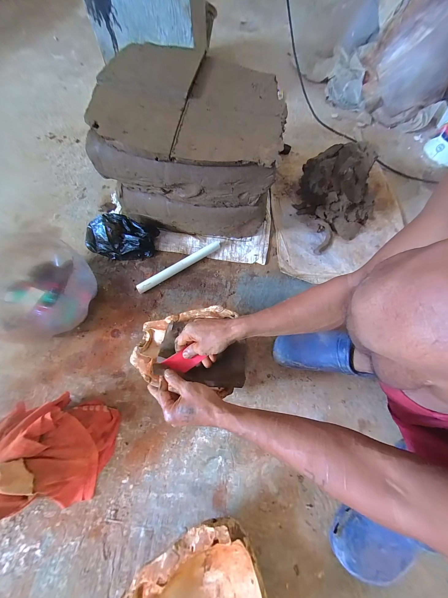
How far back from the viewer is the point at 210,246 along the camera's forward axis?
614mm

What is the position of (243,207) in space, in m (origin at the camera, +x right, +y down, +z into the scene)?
(0.049, -0.231, 0.513)

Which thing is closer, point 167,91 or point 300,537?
point 300,537

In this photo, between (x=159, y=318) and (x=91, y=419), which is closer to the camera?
(x=91, y=419)

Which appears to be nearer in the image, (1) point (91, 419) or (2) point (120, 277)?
(1) point (91, 419)

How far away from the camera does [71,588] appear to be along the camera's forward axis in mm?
347

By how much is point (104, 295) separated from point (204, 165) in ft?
1.34

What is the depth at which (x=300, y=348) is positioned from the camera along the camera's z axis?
46.7 centimetres

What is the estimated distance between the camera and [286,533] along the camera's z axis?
0.39m

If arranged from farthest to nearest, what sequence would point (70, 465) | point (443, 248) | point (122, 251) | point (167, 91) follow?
1. point (122, 251)
2. point (167, 91)
3. point (70, 465)
4. point (443, 248)

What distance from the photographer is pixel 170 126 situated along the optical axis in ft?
1.42

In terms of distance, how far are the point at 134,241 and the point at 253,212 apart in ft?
1.09

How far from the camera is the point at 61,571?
13.84 inches

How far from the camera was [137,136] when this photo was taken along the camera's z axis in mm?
397

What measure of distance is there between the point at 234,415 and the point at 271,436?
0.06m

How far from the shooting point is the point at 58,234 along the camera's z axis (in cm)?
61.8

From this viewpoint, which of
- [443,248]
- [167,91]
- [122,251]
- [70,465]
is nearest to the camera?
[443,248]

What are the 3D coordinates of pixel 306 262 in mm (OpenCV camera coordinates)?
(254, -112, 623)

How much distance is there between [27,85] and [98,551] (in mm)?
1611

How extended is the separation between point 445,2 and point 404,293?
1366 millimetres

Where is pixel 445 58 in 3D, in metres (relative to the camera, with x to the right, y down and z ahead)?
(0.831, -0.901, 0.763)

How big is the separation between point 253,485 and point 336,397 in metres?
0.26

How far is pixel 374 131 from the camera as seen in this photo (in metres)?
0.88
